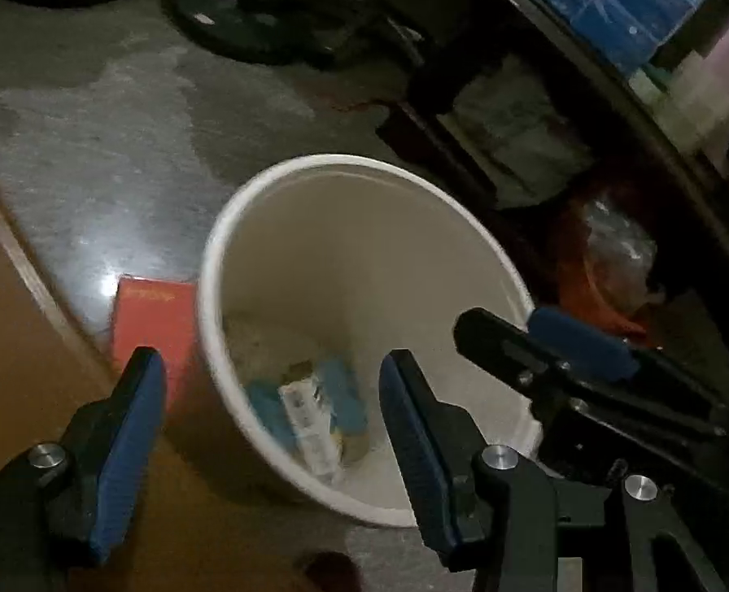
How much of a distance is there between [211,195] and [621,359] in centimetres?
66.6

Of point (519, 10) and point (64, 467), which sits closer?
point (64, 467)

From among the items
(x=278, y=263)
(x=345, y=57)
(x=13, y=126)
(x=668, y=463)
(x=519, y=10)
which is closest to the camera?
(x=668, y=463)

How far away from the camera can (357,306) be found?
19.91 inches

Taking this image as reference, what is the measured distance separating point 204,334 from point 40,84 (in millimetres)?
712

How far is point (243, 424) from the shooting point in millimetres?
236

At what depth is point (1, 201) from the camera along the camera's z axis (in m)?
0.144

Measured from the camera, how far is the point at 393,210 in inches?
16.19

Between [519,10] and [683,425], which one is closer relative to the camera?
[683,425]

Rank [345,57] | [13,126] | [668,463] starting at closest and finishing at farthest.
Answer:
[668,463], [13,126], [345,57]

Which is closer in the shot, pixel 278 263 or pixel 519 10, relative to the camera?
pixel 278 263

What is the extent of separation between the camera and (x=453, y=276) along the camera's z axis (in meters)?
0.431

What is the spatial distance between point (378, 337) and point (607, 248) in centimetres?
58.0

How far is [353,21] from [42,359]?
1.110 meters

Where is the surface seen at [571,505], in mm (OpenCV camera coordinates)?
(38, 38, 79)

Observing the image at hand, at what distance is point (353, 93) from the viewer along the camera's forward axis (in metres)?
1.044

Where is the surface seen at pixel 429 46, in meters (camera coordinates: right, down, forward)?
(0.178, -0.597, 1.114)

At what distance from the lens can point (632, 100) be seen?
26.66 inches

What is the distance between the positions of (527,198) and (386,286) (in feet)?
1.751

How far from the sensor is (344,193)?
0.386 metres

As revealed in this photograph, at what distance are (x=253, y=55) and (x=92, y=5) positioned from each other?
0.365 meters

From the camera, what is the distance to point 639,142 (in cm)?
69.3

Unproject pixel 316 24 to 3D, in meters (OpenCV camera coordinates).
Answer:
(-0.092, -0.629, 1.046)
